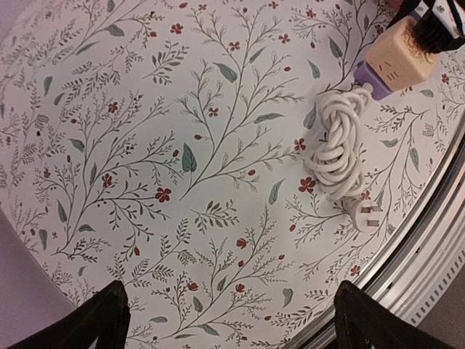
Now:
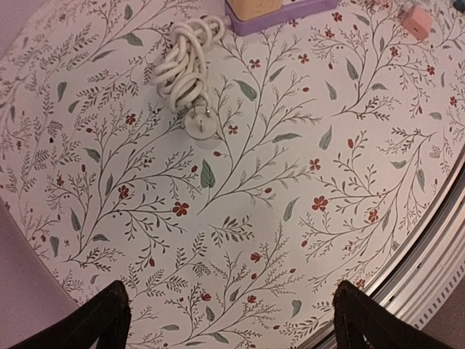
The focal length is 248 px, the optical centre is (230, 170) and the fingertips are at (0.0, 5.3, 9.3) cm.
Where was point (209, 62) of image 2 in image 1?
[189, 47]
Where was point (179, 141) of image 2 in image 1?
[160, 126]
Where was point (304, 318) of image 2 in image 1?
[296, 308]
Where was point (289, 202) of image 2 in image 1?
[274, 184]
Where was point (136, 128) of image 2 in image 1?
[118, 116]
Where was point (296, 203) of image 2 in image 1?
[282, 185]
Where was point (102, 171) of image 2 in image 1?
[86, 160]
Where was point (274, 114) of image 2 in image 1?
[255, 94]
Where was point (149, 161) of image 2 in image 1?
[131, 148]
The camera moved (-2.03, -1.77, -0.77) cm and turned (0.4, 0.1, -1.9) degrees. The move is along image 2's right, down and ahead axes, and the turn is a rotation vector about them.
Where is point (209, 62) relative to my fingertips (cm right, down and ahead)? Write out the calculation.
In image 1: (189, 47)
Lens distortion: too large to triangulate
Estimated depth: about 28.4 cm
Right of the camera: about -2.6 cm
Down from the camera: about -13.2 cm
From the fingertips = (right, down, depth) - fingertips = (-2.6, -13.2, 28.4) - (0.0, 5.3, 9.3) = (-2.6, -18.5, 19.1) cm
Between the fingers? no
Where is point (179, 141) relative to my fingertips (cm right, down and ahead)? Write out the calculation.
In image 1: (160, 126)
Lens distortion: too large to triangulate
Estimated depth: about 28.4 cm
Right of the camera = (x - centre x) * depth / focal length = (179 - 230) * 28.4 / 248 = -5.8 cm
Down from the camera = (y - centre y) * depth / focal length = (141 - 170) * 28.4 / 248 = -3.3 cm
From the fingertips = (right, down, depth) - fingertips = (-5.8, -3.3, 28.4) - (0.0, 5.3, 9.3) = (-5.8, -8.6, 19.1) cm
Between the fingers? no
